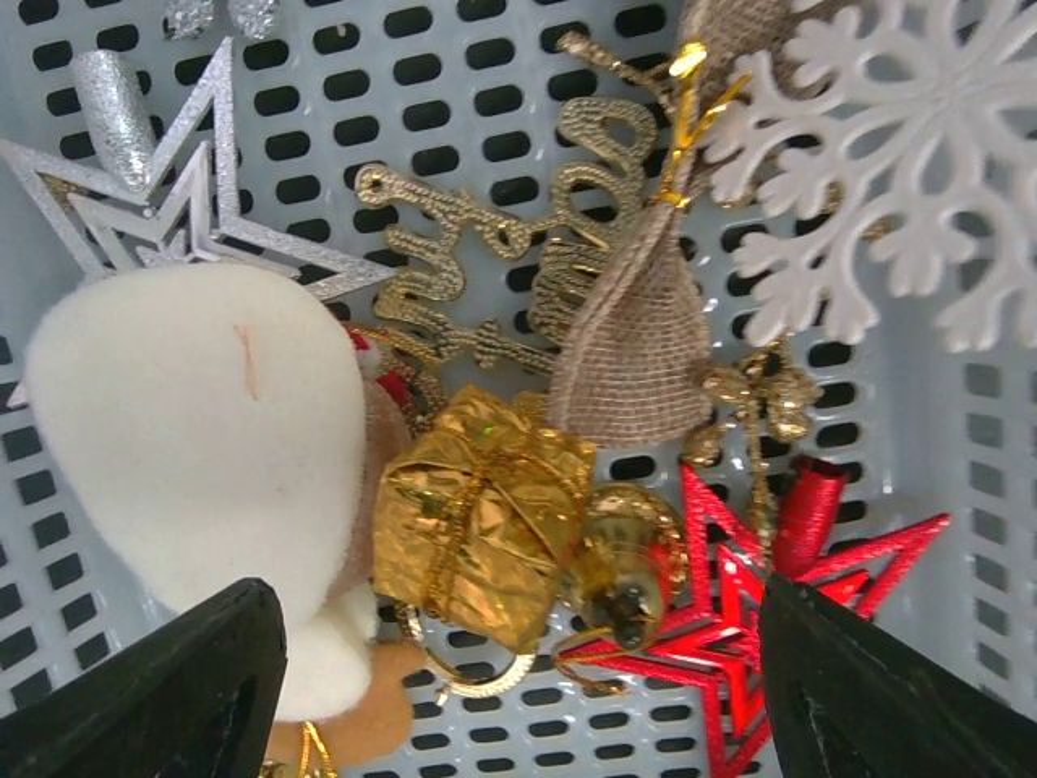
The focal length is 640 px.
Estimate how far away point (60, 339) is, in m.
0.120
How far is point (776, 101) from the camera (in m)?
0.107
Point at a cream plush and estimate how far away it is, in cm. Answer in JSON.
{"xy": [196, 422], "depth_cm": 11.7}
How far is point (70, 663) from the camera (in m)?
0.145
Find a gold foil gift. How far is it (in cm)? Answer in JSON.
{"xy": [488, 519], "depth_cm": 10.4}
